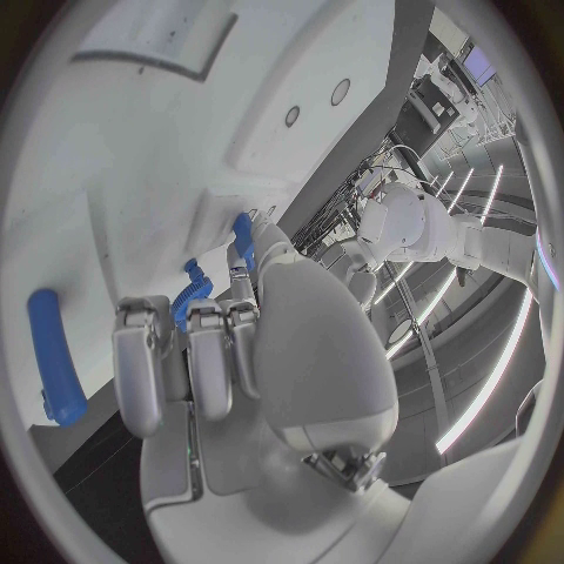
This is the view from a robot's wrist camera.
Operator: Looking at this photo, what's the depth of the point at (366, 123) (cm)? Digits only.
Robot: 19.7
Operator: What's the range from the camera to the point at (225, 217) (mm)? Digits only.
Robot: 115
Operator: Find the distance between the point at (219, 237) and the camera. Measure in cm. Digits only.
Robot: 13.1
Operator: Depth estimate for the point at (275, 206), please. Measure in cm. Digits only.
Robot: 17.2
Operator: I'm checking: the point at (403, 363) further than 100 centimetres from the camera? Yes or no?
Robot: Yes.
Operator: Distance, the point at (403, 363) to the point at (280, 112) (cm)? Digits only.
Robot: 383.0
